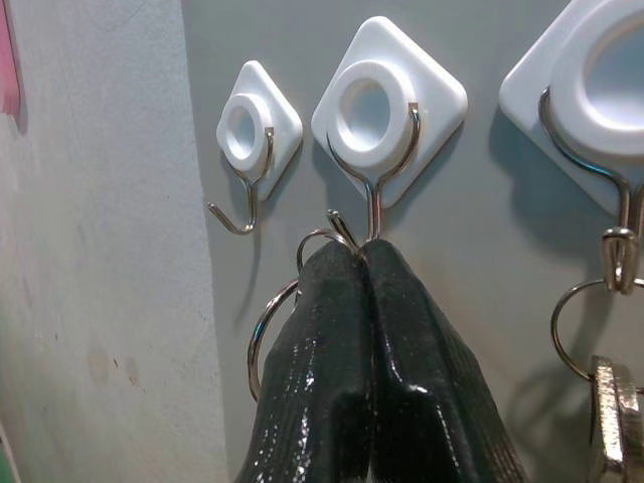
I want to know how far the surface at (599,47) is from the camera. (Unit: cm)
Estimated at 8 cm.

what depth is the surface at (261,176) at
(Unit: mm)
Roughly 154 mm from the viewpoint.

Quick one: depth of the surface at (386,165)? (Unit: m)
Approximately 0.11 m.

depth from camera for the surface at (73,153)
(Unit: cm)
Looks like 33 cm.

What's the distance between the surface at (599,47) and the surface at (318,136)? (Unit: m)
Around 0.08 m.

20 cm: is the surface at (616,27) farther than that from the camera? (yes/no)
no

